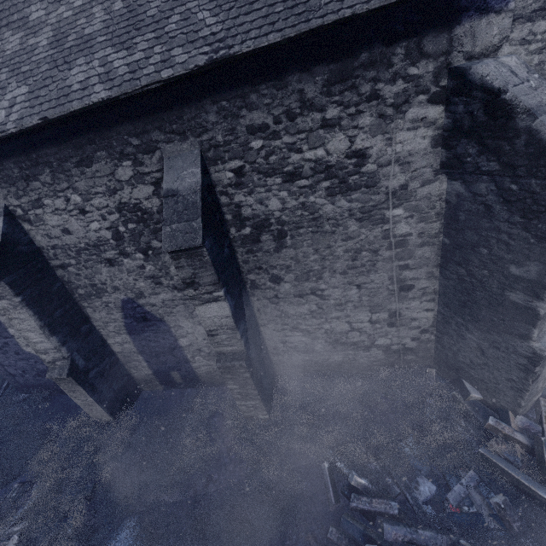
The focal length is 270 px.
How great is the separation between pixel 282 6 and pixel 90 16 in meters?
3.06

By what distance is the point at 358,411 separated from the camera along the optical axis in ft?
18.9

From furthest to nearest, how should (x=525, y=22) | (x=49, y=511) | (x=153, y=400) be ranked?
1. (x=153, y=400)
2. (x=49, y=511)
3. (x=525, y=22)

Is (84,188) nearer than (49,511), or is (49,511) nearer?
(84,188)

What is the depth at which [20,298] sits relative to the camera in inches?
216

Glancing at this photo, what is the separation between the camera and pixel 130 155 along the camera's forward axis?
4.64 metres

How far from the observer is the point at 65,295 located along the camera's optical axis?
21.0 feet

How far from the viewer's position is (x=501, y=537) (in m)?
4.00

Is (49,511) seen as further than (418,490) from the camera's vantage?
Yes

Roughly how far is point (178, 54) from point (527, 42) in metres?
6.28

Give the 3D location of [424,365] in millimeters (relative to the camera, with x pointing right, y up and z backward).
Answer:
(3534, -2160, -6371)

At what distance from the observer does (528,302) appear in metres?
3.91

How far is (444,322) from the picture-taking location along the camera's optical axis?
216 inches

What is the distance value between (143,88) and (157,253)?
293cm

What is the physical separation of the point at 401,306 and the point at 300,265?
2.25m

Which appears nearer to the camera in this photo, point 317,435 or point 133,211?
point 133,211

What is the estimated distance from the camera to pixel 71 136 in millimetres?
4590

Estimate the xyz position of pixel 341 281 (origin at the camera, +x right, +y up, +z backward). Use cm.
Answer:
(137, -16, -544)

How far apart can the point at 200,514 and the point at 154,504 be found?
1.10 m

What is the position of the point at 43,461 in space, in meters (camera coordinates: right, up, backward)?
(-5.74, -4.70, -6.82)

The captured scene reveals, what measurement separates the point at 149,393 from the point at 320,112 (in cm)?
850

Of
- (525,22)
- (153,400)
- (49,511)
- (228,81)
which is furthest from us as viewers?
(153,400)

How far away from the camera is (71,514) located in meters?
5.43
